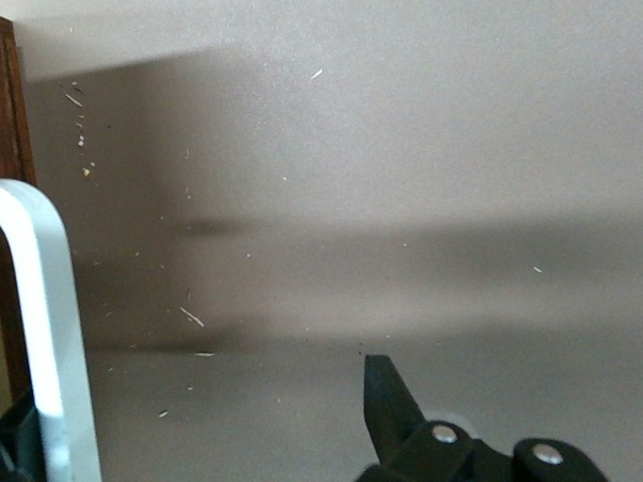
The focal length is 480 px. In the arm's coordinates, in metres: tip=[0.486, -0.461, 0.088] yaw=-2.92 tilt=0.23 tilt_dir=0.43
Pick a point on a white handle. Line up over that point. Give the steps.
White handle: at (42, 299)
Spot straight below the gripper: (277, 283)
Gap right in the image ≈ -0.026 m
Gap up in the image ≈ 0.045 m, ignoring height (the point only appears below the landing spot because of the viewpoint)
Image right, in the arm's axes = (cos(yaw), sin(yaw)) = (cos(-2.92), sin(-2.92)) = (-0.976, -0.220)
Image up, in the arm's axes = (-sin(yaw), cos(yaw)) = (0.220, -0.976)
Move = gap right × image right + gap up × image up = -0.026 × (-0.976, -0.220) + 0.045 × (0.220, -0.976) = (0.035, -0.038) m
Goal = tip + move = (0.486, -0.461) + (0.035, -0.038) = (0.521, -0.499) m
Length of the move = √(0.035² + (-0.038)²) = 0.052 m
Lined up already (within 0.02 m)? 0.052 ≥ 0.02, so no
